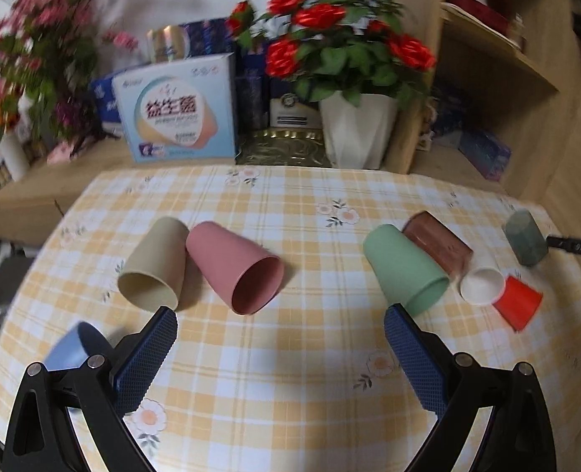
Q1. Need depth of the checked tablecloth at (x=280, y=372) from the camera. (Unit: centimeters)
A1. 22.6

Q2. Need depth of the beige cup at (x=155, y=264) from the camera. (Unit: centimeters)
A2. 22.9

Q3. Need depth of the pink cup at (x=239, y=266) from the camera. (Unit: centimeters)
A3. 23.0

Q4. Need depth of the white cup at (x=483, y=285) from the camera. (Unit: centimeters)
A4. 27.4

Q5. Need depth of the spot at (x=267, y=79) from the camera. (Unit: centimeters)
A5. 58.4

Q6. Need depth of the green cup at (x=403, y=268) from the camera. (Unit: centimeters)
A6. 24.9

